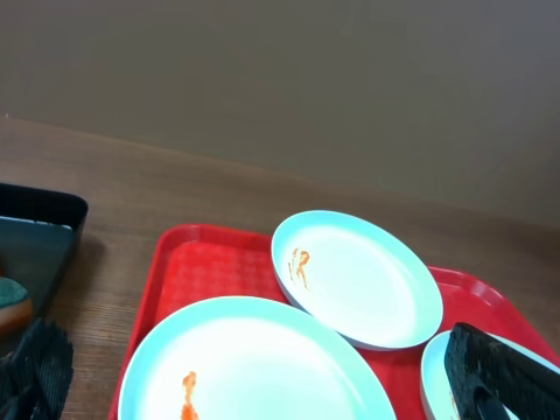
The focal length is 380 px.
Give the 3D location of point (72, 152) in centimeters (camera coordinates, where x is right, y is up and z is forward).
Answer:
(-28.0, 7.8, 49.4)

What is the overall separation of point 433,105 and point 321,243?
1.077 feet

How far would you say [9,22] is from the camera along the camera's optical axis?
468 mm

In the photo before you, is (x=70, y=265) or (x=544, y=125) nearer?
(x=70, y=265)

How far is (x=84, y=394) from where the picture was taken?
23.4cm

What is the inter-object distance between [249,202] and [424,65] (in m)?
0.332

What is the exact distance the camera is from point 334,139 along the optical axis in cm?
61.8

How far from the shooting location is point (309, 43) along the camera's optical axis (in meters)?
0.534

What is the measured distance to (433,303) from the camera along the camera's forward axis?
0.390 meters

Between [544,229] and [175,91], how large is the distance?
732 mm

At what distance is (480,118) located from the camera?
63.2cm

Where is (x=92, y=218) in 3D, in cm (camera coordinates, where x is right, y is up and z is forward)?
(-19.8, -0.9, 38.8)

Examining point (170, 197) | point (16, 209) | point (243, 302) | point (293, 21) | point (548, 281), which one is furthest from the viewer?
point (548, 281)

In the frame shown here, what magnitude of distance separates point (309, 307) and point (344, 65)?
1.208 feet

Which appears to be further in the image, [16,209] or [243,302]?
[16,209]

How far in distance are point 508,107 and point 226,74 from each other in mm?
454

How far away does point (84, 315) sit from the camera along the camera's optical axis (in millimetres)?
285

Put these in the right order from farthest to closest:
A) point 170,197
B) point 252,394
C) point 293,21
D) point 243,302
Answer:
point 293,21 > point 170,197 > point 243,302 > point 252,394

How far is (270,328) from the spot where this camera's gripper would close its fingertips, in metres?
0.224

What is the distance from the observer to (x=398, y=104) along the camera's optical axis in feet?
1.970

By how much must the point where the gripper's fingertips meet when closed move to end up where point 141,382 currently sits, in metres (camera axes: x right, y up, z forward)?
(-0.082, -0.076, 0.140)

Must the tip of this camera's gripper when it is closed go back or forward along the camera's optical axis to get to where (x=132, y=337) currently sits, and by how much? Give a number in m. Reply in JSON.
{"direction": "forward", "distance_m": 0.171}

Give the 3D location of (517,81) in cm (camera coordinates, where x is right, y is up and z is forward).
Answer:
(36.8, 20.1, 60.6)

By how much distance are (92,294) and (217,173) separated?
0.971ft

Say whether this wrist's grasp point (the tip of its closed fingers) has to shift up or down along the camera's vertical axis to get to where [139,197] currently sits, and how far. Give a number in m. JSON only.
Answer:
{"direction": "up", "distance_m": 0.049}

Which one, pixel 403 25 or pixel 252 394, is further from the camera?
pixel 403 25

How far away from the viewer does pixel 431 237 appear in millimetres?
584
